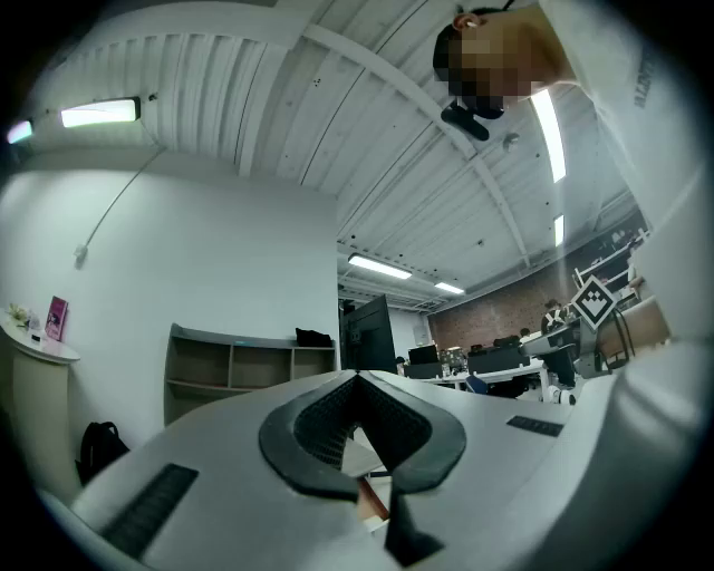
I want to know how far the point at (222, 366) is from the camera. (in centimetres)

Looks like 67.2 cm.

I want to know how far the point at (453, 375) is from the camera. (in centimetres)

Looks like 208.3 cm.

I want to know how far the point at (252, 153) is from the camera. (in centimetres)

Looks like 104.7 cm.

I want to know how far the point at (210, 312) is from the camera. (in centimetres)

Looks like 74.5 cm.

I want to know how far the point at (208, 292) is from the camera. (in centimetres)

Looks like 77.5 cm.

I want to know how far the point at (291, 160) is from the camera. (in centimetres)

Looks like 134.9 cm.

